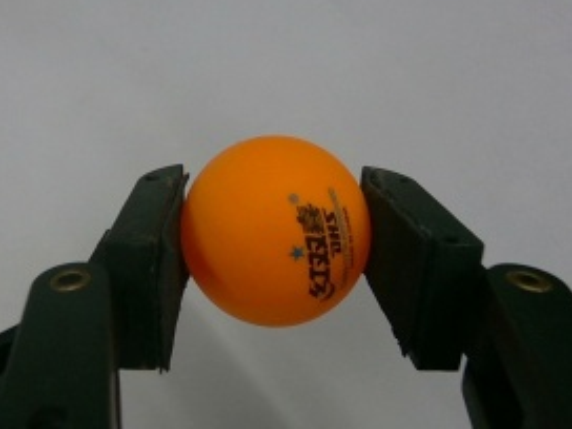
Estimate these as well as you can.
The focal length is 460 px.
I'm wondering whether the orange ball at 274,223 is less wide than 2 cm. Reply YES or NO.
NO.
